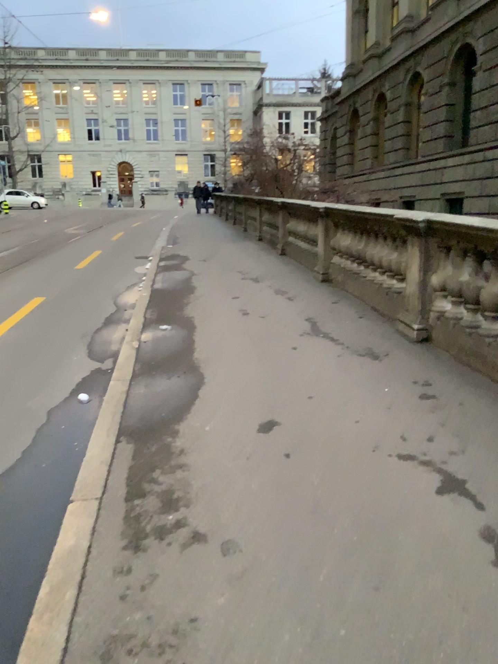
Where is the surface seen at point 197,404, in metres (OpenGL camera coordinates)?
(-0.34, -0.54, -3.69)

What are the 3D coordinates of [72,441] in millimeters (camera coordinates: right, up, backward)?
(-1076, -714, -3369)

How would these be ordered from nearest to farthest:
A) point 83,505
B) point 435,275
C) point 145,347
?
point 83,505 → point 435,275 → point 145,347

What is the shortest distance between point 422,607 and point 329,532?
502 millimetres

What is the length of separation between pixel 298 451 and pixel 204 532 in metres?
0.83

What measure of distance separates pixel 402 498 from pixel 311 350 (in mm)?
2190

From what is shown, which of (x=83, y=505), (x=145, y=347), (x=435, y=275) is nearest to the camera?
(x=83, y=505)

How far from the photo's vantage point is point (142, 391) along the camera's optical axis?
394 cm

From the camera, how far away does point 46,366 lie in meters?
4.78

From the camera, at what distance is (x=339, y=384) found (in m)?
3.91

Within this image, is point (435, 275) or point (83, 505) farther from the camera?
point (435, 275)

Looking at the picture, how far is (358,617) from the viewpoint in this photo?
1856mm

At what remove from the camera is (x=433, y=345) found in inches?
178

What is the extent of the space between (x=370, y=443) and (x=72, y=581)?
5.54ft

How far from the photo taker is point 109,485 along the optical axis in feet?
8.98

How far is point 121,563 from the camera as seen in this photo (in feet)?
7.09

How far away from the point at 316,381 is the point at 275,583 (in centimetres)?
208

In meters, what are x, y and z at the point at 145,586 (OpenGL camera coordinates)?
(-0.38, -0.97, -2.03)

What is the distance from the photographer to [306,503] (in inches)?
98.9

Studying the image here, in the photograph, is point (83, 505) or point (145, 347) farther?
point (145, 347)

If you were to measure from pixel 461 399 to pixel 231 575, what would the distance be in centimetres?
213

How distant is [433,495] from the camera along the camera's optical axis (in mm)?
2527

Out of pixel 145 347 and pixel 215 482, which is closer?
pixel 215 482
